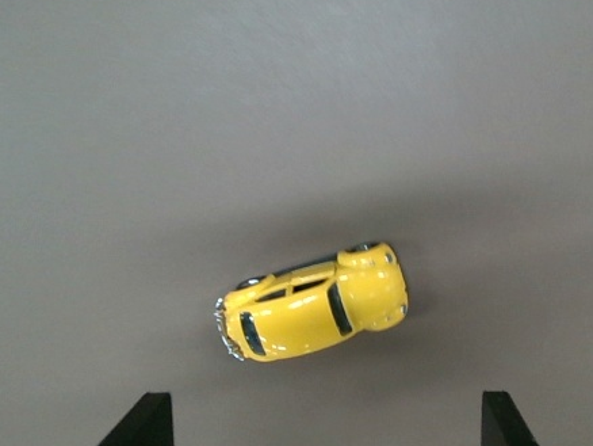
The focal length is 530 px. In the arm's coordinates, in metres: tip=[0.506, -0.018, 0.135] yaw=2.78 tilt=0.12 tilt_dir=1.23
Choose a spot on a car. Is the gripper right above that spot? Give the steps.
Car: at (316, 309)
Spot straight below the gripper: (341, 272)
Error right in the image ≈ -0.014 m
Error up in the image ≈ -0.017 m
Image right, in the arm's axes = (cos(yaw), sin(yaw)) = (cos(2.78), sin(2.78)) = (-0.935, 0.354)
Image up, in the arm's axes = (-sin(yaw), cos(yaw)) = (-0.354, -0.935)
Move = error right × image right + error up × image up = -0.014 × (-0.935, 0.354) + (-0.017) × (-0.354, -0.935) = (0.019, 0.011) m
Goal = tip + move = (0.506, -0.018) + (0.019, 0.011) = (0.525, -0.007) m
Distance to move = √(0.019² + 0.011²) = 0.022 m
Lined up (within 0.02 m)? 0.022 ≥ 0.02, so no
